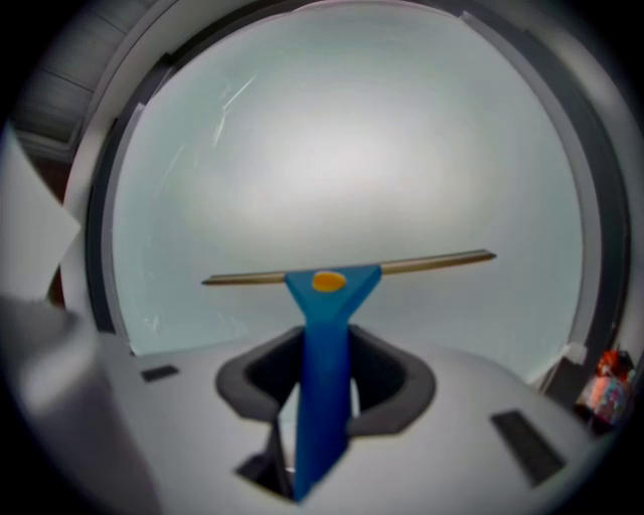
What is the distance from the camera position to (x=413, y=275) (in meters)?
0.14

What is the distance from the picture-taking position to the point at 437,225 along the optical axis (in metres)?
0.14

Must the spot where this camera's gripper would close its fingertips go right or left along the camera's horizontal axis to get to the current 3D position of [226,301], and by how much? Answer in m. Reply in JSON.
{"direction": "left", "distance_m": 0.127}

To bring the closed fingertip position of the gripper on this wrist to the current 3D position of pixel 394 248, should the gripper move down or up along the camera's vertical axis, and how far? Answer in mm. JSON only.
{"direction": "up", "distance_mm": 59}

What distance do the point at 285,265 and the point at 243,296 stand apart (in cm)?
7.4

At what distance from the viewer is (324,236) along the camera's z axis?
6.11 inches

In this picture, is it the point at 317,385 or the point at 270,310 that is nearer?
the point at 317,385

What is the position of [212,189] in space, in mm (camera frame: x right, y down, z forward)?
(-162, -94, 178)

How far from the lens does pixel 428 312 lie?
0.14m

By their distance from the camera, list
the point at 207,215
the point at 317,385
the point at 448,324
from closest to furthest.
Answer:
the point at 317,385 → the point at 448,324 → the point at 207,215

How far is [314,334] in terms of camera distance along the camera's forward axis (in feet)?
0.30

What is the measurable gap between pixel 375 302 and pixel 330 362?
3.48 inches

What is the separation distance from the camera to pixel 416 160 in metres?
0.14

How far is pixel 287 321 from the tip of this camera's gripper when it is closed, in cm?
7.6

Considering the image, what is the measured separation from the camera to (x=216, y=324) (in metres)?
0.19

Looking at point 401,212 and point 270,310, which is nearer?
point 401,212

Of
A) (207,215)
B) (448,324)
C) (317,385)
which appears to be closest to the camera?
(317,385)

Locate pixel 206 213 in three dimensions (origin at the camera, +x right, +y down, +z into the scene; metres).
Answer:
(-0.170, -0.059, 0.181)

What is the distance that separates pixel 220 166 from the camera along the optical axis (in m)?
0.17

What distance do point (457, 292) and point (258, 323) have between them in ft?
0.79

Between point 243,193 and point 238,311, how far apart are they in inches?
6.02

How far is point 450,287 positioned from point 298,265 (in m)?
0.17

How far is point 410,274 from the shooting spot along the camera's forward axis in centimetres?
14.3

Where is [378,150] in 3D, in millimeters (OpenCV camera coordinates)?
(59, -115, 142)

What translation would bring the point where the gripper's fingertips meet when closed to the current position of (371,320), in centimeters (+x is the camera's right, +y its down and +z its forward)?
(5.7, 1.8, 4.6)

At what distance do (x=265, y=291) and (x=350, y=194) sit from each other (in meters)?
0.14
